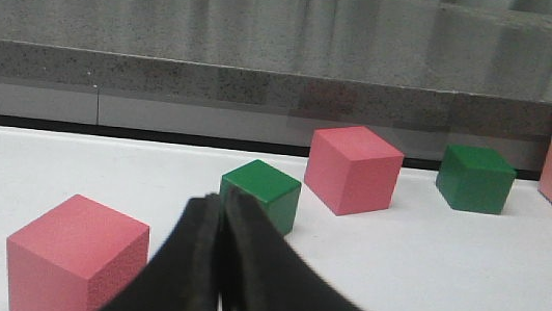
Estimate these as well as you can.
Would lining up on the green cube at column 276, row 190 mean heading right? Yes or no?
yes
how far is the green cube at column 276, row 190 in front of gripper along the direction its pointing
about 10.3 inches
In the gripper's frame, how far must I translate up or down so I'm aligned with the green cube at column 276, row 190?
5.0 inches down
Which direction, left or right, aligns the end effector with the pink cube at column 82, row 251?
left
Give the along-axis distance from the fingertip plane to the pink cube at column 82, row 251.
about 6.1 inches
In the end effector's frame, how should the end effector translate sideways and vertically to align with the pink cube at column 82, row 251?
3.1 inches left and 4.3 inches down
